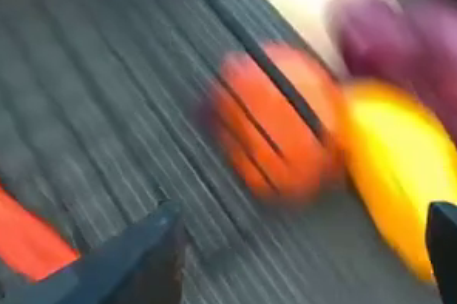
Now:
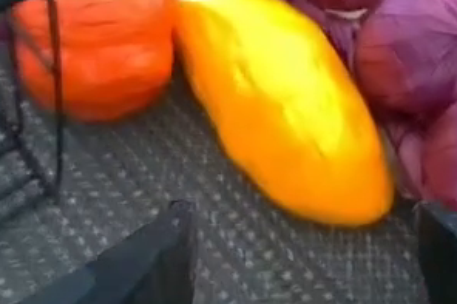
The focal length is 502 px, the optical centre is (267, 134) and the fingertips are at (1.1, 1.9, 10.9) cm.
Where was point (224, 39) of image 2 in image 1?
[376, 144]
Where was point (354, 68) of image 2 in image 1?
out of view
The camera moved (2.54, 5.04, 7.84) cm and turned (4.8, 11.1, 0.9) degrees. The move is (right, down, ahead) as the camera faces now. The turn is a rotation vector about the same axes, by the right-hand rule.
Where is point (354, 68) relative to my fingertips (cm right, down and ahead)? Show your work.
Match in image 1: out of view, so can't triangulate
Estimated depth ≈ 18.6 cm
Right of the camera = (x - centre x) × depth / focal length = (354 - 267) × 18.6 / 502 = 3.2 cm
Down from the camera = (y - centre y) × depth / focal length = (68 - 134) × 18.6 / 502 = -2.4 cm
Offset = (right, down, depth) - fingertips = (3.2, -2.4, 18.6) - (1.1, 1.9, 10.9) = (2.1, -4.3, 7.7) cm
Between the fingers? no
